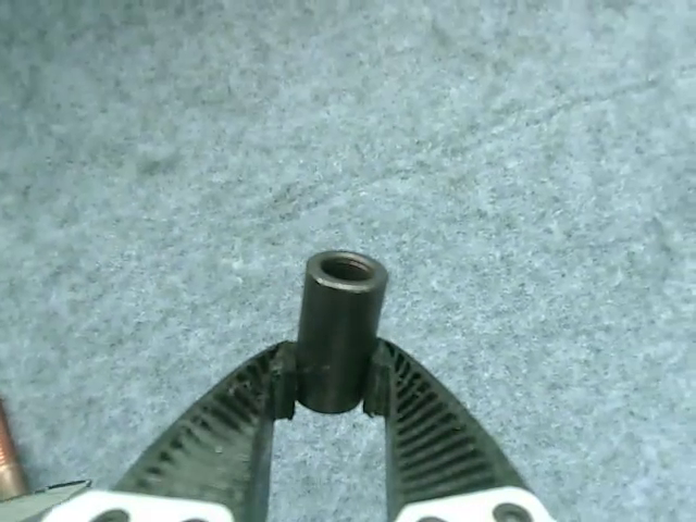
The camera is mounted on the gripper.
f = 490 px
Input: The black sleeve — how wide is it in reality? Measure in mm.
Output: About 18 millimetres.
Input: Whats the length of the black sleeve
Measure in mm.
Output: About 40 millimetres, I think.
